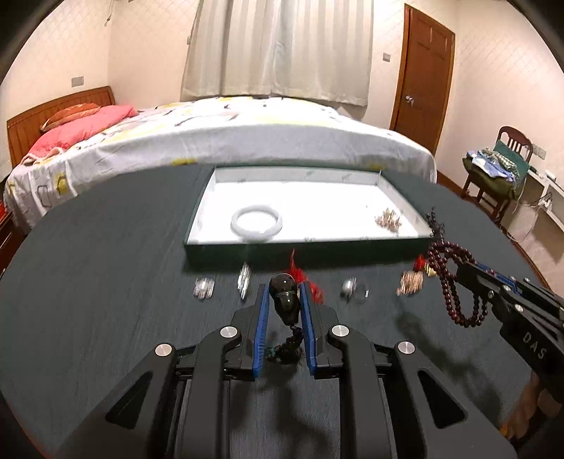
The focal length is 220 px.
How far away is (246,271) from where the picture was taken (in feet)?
0.698

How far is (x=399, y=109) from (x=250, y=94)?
1488 mm

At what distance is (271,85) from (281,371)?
6.380ft

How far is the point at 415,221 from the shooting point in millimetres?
301

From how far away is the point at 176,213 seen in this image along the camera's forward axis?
306mm

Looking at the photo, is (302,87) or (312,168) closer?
(312,168)

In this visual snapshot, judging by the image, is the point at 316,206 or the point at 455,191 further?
the point at 455,191

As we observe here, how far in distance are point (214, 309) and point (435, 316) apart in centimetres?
23.0

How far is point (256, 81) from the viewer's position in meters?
1.447

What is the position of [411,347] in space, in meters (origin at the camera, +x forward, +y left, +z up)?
(0.063, -0.047, -0.041)

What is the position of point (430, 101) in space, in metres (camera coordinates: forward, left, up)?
(1.639, -1.621, 1.503)

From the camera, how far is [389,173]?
54.5 centimetres

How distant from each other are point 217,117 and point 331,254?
68.4cm

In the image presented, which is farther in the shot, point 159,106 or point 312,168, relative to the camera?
point 159,106

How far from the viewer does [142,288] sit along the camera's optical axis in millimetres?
190

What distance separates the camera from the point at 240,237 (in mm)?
262

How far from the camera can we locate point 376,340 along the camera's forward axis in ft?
0.548

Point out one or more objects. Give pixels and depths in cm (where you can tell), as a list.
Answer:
- clear ring [354, 290]
- bed [246, 141]: 52.9 cm
- white bangle [257, 223]
- chair [490, 183]
- dark table [105, 282]: 18.6 cm
- dark glossy pendant [284, 296]: 11.4 cm
